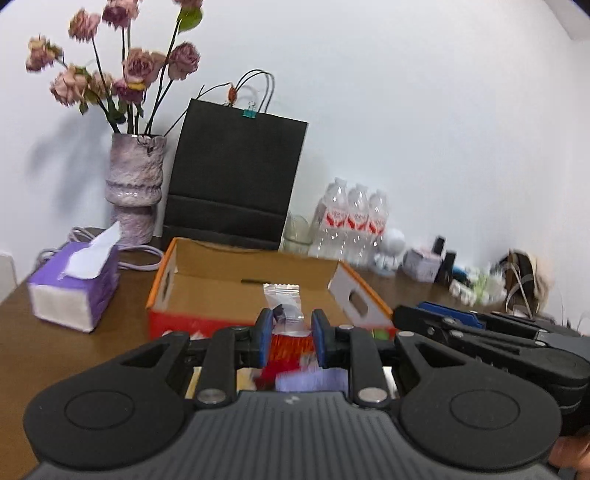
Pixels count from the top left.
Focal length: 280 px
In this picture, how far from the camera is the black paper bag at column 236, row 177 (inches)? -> 21.3 inches
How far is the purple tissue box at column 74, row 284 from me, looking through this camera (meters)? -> 0.253 meters
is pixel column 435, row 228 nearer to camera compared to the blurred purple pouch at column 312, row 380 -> no
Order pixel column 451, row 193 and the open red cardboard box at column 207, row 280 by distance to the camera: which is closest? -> the open red cardboard box at column 207, row 280
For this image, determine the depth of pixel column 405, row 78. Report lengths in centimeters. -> 63.6 centimeters
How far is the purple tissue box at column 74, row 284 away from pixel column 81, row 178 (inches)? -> 18.1 inches
